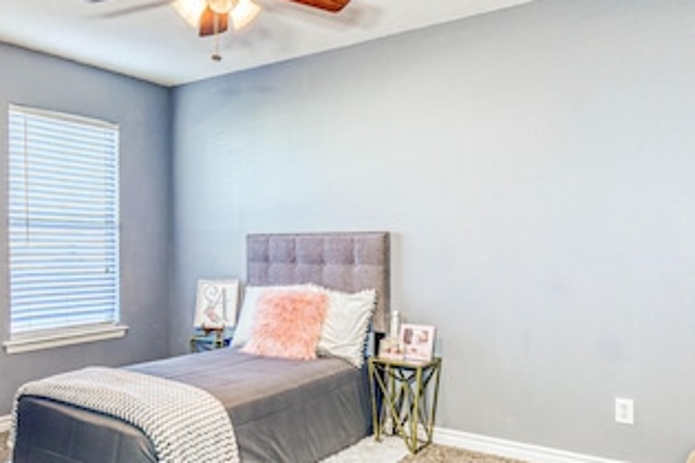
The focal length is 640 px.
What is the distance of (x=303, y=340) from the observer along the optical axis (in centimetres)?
369

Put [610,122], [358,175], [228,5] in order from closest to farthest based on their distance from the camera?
1. [228,5]
2. [610,122]
3. [358,175]

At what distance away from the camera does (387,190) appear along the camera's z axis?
408cm

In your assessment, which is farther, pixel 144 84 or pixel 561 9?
pixel 144 84

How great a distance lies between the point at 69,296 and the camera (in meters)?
4.17

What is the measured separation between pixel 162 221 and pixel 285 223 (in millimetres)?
1144

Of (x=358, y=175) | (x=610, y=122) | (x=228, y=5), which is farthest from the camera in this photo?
(x=358, y=175)

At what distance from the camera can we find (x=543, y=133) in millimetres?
3641

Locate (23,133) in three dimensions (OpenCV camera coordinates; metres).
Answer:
(-2.11, -0.64, 3.87)

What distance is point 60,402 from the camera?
8.49 ft

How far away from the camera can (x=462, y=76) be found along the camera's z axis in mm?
3857

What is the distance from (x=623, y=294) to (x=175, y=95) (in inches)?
135

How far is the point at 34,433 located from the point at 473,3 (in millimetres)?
3105

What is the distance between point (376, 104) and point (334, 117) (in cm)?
30

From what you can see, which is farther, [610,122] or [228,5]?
[610,122]

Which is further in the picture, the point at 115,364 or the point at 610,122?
the point at 115,364

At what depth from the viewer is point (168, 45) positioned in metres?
3.97

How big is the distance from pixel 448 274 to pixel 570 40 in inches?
53.8

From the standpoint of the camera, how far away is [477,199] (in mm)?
3811

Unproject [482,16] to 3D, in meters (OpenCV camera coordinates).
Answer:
(0.71, -1.19, 3.82)

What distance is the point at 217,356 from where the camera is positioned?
3.61 metres

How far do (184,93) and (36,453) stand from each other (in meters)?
3.15

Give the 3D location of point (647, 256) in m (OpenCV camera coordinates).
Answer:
(1.39, 0.13, 3.38)
